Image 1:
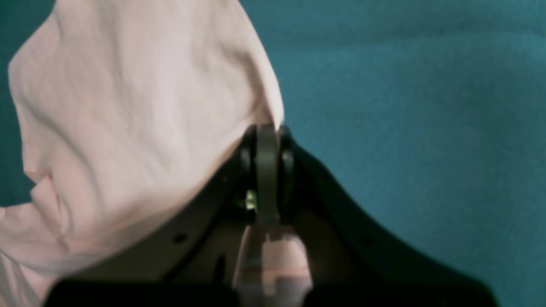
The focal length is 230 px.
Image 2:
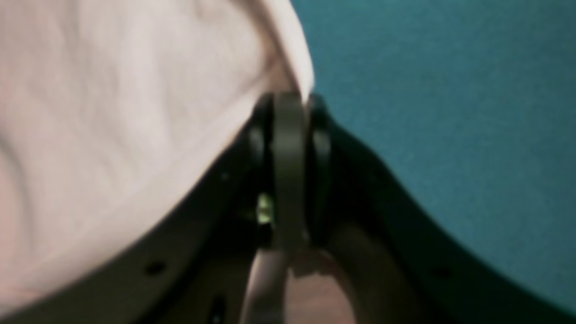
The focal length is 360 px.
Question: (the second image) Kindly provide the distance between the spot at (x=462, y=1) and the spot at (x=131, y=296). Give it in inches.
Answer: 5.8 inches

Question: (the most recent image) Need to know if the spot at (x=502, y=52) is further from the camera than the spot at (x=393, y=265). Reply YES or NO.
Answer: YES

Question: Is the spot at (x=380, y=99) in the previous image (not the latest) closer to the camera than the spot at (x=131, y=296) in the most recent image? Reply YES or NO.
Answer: NO

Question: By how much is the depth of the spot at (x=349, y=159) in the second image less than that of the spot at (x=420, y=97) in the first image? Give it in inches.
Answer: 2.0 inches

